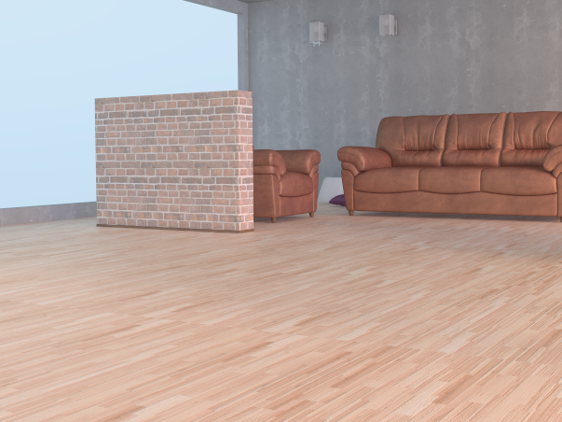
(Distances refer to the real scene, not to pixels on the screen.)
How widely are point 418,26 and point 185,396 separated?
7.78 meters

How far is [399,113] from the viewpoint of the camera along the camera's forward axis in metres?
9.32

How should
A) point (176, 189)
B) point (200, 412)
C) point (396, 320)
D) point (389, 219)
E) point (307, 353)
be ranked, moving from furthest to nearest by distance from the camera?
point (389, 219), point (176, 189), point (396, 320), point (307, 353), point (200, 412)

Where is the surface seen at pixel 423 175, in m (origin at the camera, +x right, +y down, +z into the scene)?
(1.27, -0.32, 7.39)

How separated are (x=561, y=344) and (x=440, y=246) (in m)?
2.65

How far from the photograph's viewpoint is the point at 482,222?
690cm

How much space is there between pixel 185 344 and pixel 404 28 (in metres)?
7.33

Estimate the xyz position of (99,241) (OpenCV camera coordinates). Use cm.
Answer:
(-124, 21, 563)

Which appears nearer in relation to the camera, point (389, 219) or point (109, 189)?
point (109, 189)

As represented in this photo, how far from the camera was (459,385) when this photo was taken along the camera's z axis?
208 cm

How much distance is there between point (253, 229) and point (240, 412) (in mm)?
4444

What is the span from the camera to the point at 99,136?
6774 mm

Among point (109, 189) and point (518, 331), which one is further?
point (109, 189)

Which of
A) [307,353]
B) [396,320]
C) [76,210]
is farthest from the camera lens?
[76,210]

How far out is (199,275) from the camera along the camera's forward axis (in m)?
3.98

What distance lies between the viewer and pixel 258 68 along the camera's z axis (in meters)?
10.2

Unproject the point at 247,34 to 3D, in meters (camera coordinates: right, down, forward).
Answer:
(-0.42, -2.21, 10.26)

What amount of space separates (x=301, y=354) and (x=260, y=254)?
2.43 m

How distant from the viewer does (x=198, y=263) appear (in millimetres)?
4422

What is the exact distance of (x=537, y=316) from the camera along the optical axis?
9.61ft

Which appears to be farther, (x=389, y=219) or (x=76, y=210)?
(x=76, y=210)

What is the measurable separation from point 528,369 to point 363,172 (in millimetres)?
5559

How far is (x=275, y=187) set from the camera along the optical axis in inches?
275
